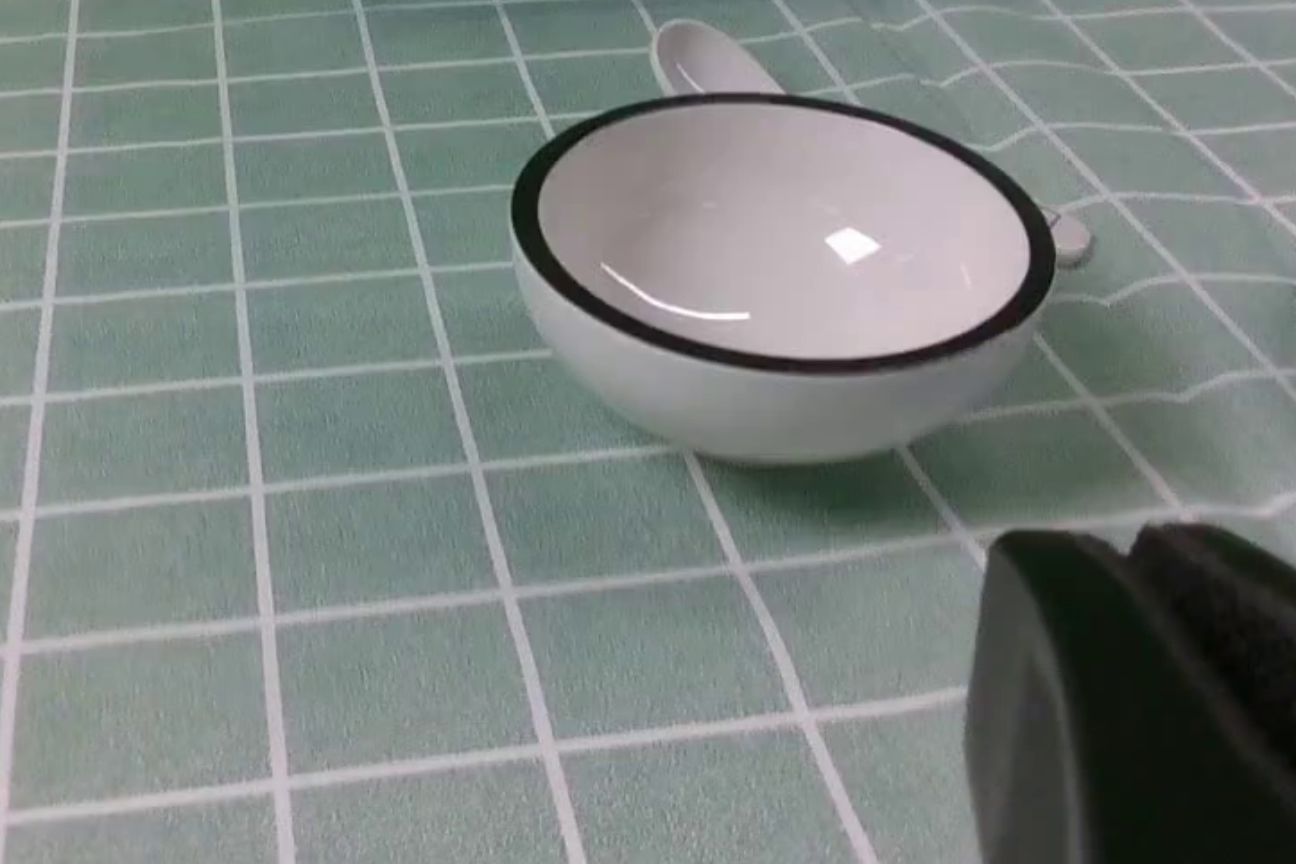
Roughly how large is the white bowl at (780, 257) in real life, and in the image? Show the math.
Actual size ≈ 10.7 cm
Edges: (518, 278), (1051, 278)
Size in the image = 1051 - 518 = 533 px
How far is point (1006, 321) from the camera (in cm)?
31.5
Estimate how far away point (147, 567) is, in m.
0.328
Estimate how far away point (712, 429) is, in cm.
31.5
